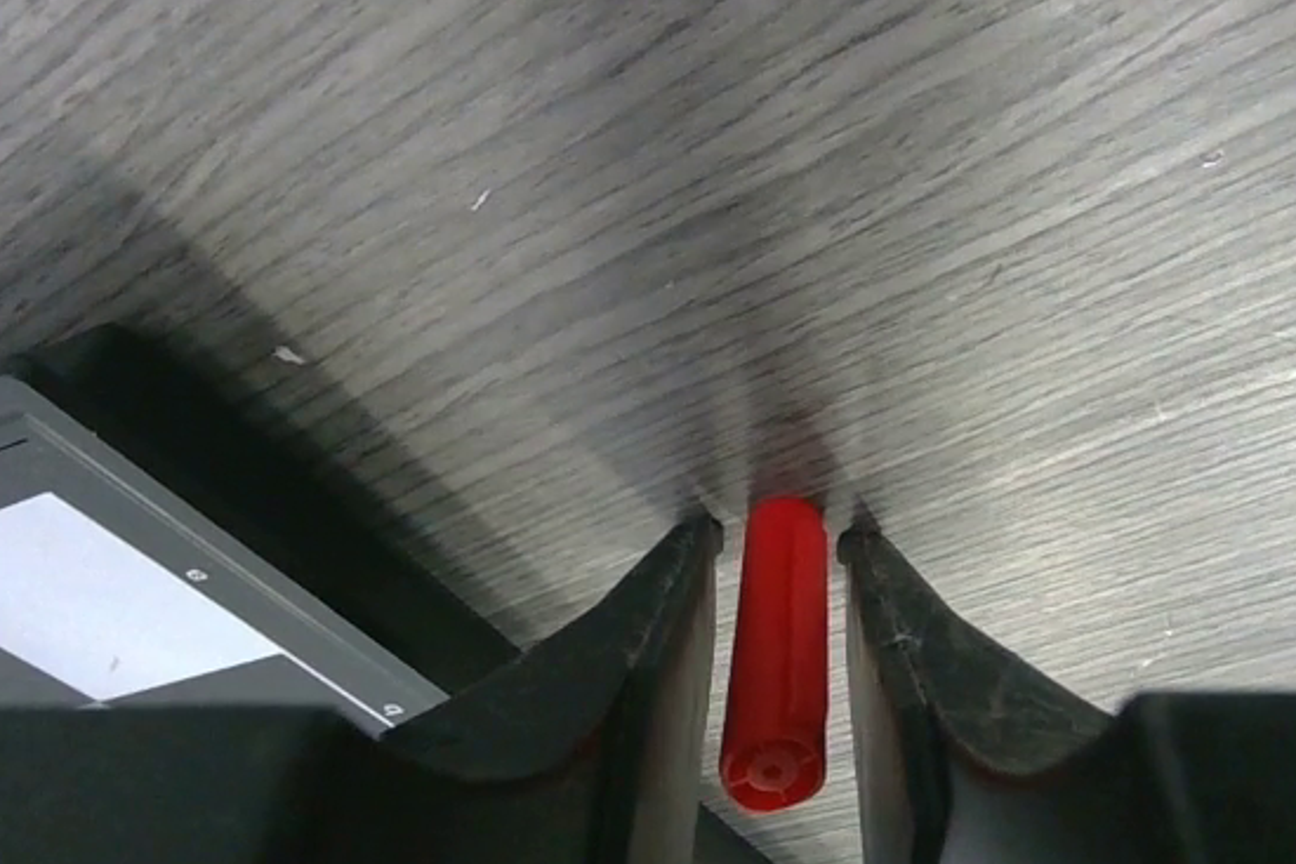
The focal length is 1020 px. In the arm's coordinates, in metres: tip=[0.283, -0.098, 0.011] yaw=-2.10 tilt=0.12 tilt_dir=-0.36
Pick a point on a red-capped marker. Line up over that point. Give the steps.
Red-capped marker: pixel (776, 702)
Where the gripper would land: (776, 547)
Offset right in the image ≈ 0.001 m
Offset up in the image ≈ 0.012 m (measured in the arm's xy plane; from this camera angle, the point appears below the landing spot)
Image right, in the arm's axes = (cos(yaw), sin(yaw)) = (cos(-2.10), sin(-2.10)) = (-0.505, -0.863)
Image up, in the arm's axes = (-sin(yaw), cos(yaw)) = (0.863, -0.505)
Move = offset right × image right + offset up × image up = 0.001 × (-0.505, -0.863) + 0.012 × (0.863, -0.505) = (0.010, -0.007) m
New position = tip + move = (0.283, -0.098) + (0.010, -0.007) = (0.293, -0.105) m
Length of the move = √(0.010² + (-0.007)²) = 0.012 m
Already lined up (within 0.02 m)? 0.012 < 0.02, so yes
